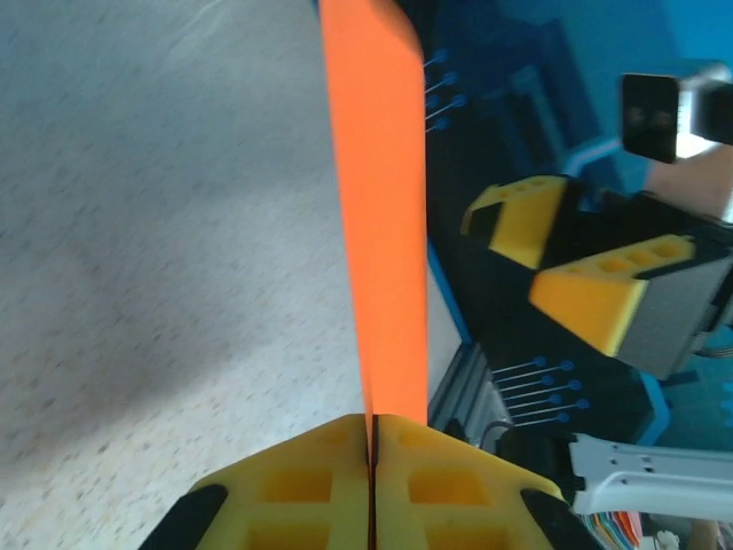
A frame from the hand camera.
Give the depth of the spot at pixel <13, 242> relative to the camera. A rough figure will do. Reply in plain English.
=> About 231mm from the camera.
Work out how far the spot at pixel <586, 264> is from the camera's viewpoint. A rough figure will do. Reply in plain English.
=> Roughly 187mm.
How far is the spot at pixel <284, 133> from me, looking through this camera? A rough figure will do. Reply in plain English.
=> It's roughly 487mm from the lens.
Compare the spot at pixel <7, 293> with the spot at pixel <310, 225>: which one is closer to the camera? Reply in plain English.
=> The spot at pixel <7, 293> is nearer the lens.
the spot at pixel <4, 236> vs the spot at pixel <604, 272>, which is further away
Reply in plain English.
=> Probably the spot at pixel <4, 236>.
need distance the spot at pixel <284, 133> to the spot at pixel <586, 264>
A rough figure will do. Reply in plain English.
=> Straight line: 382mm.
